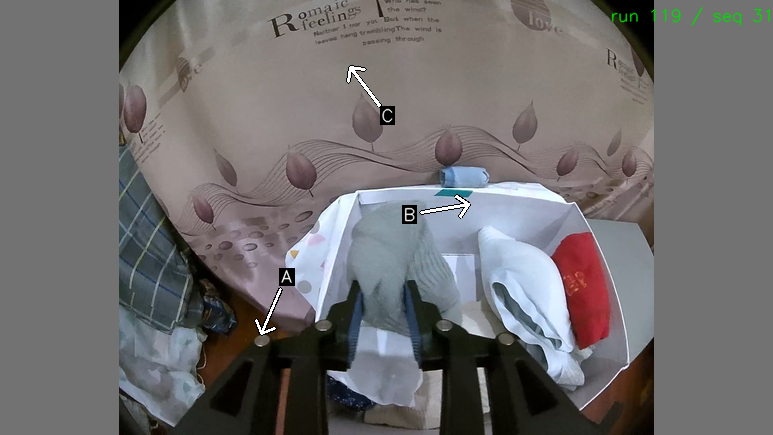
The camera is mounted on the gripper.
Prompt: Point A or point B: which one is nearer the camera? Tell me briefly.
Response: Point B is the nearer one.

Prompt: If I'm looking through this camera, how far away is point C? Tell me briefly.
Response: Around 229mm.

